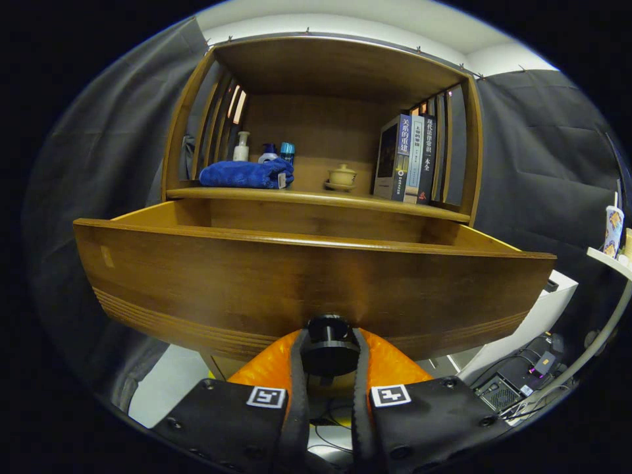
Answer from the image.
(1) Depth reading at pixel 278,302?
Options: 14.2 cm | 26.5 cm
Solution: 14.2 cm
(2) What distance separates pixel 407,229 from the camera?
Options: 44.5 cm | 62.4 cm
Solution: 44.5 cm
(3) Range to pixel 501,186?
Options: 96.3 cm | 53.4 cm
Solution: 96.3 cm
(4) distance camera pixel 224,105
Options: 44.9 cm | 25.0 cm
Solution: 44.9 cm
